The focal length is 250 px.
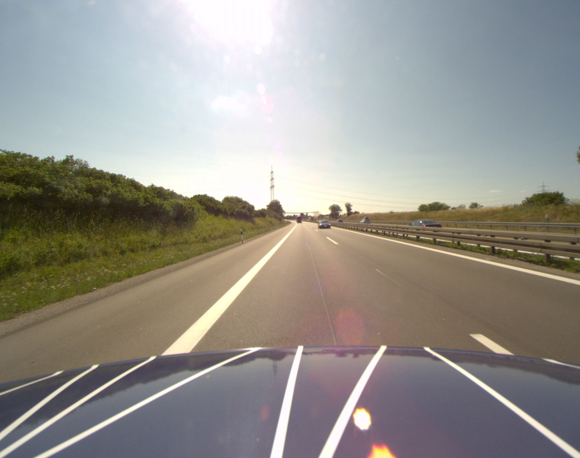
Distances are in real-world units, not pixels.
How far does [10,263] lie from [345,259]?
1045 centimetres

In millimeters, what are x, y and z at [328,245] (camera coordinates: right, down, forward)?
(2495, 1047, 15386)

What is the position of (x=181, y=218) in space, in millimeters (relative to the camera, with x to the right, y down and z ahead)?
(-8633, -835, 20085)

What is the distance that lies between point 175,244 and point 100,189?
4.71m

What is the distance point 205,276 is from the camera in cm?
804

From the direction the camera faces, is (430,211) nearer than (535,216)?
No

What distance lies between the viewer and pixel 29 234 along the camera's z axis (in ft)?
30.0

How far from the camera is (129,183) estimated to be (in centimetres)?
1664

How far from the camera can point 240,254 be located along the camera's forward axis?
13.2m

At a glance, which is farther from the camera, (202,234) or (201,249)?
(202,234)

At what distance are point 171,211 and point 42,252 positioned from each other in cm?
904

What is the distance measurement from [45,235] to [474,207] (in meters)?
50.0

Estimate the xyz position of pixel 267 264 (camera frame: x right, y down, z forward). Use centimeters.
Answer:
(-85, 137, 970)

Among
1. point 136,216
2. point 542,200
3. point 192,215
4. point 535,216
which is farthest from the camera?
point 542,200

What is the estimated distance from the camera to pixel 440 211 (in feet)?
164

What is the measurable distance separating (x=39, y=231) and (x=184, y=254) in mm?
5354

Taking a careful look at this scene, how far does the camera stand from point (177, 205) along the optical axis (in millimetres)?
18495

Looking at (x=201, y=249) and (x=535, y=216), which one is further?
(x=535, y=216)

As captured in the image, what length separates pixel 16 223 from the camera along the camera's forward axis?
30.0 feet

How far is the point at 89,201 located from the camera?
454 inches

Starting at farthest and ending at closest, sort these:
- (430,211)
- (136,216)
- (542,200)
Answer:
(430,211)
(542,200)
(136,216)

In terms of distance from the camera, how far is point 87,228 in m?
11.5

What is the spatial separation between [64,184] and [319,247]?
41.4ft
